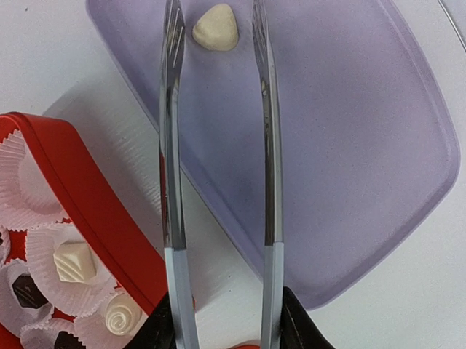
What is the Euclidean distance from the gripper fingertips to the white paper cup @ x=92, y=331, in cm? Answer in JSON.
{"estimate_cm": 13.7}
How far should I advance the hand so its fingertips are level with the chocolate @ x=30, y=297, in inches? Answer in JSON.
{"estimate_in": 1.0}
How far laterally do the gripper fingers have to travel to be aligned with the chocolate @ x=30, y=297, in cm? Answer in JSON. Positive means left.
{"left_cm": 16.2}
